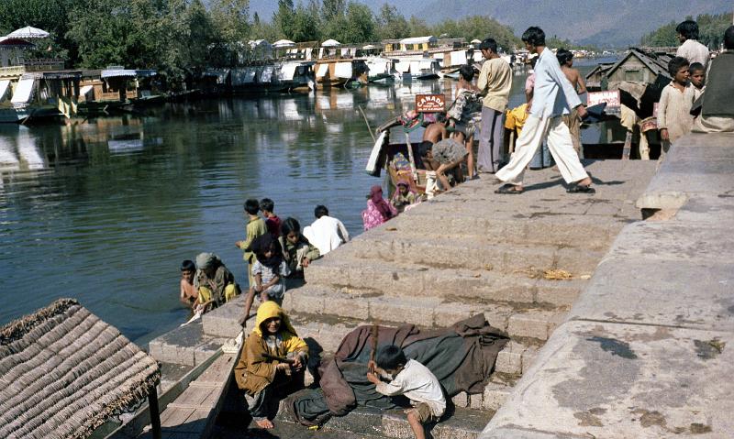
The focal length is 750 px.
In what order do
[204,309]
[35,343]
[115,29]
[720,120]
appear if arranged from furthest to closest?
1. [115,29]
2. [204,309]
3. [720,120]
4. [35,343]

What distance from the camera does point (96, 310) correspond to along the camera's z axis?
33.6 feet

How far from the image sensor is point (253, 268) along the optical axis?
6.77m

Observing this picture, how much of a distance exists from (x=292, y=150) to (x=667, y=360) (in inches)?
928

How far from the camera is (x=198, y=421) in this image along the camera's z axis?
5.26m

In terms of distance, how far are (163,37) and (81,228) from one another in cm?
4475

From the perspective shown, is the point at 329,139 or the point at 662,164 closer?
the point at 662,164

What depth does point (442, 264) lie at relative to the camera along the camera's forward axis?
6648 millimetres

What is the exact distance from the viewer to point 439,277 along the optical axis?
20.6 feet

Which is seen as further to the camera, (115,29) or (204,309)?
(115,29)

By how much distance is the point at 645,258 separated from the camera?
3.43m

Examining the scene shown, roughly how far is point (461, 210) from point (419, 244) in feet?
2.88

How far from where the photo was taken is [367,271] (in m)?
6.56

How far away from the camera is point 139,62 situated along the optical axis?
54.1 metres

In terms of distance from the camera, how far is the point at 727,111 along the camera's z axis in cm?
679

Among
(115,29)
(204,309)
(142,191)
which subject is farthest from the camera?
(115,29)

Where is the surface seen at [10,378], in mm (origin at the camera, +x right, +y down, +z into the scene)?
(-1782, 798, 3748)

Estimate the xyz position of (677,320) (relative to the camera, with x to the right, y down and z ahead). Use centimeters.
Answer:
(113, 37, 272)

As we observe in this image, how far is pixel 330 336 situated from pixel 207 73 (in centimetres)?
6158

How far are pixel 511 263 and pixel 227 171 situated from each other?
53.0 feet

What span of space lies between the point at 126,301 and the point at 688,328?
29.8ft

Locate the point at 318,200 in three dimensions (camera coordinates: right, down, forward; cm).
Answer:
(-107, -43, 1667)

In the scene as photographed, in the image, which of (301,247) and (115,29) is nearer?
(301,247)
